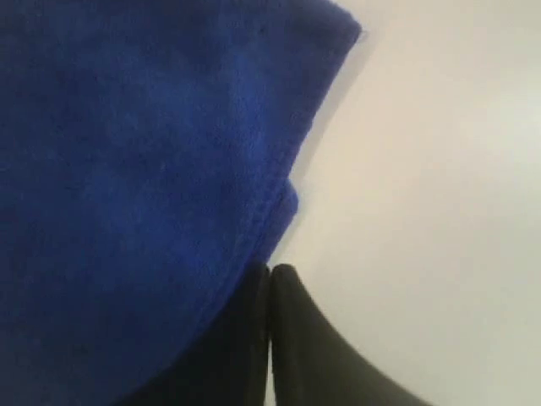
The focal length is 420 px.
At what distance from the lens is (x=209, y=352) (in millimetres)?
73

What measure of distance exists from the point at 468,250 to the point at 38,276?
16.2 cm

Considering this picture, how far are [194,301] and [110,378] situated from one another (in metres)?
0.04

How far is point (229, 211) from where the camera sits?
152mm

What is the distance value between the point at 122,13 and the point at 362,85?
0.315ft

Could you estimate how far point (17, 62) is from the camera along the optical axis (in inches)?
5.94

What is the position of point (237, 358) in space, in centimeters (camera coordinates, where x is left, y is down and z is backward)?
(0.5, 3.0, -7.1)

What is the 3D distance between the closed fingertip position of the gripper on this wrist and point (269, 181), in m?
0.05

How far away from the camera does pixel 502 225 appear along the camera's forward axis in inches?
6.71

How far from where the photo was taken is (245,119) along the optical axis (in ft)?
0.51

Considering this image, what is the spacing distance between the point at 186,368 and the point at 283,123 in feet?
0.34

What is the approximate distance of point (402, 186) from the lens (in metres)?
0.17

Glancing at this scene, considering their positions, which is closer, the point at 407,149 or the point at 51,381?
the point at 51,381

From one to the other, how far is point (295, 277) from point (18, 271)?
0.10 metres

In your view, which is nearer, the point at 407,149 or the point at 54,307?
the point at 54,307

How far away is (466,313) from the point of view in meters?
0.17

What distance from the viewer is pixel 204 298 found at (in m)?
0.15

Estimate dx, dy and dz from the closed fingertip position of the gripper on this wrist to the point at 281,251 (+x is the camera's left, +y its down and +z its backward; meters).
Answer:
(-0.005, -0.006, -0.043)

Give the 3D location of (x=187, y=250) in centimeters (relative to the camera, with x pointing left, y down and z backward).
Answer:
(3.0, 2.4, -15.0)

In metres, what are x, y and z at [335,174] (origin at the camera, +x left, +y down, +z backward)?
(-0.026, -0.004, -0.167)

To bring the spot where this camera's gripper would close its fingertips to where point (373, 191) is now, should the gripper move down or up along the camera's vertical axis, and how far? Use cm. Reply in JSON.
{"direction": "up", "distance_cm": 2.9}

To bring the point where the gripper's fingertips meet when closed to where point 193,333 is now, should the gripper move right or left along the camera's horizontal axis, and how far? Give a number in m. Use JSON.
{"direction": "left", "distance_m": 0.026}

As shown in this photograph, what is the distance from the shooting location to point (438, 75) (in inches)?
6.81

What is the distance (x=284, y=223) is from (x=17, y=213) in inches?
3.72
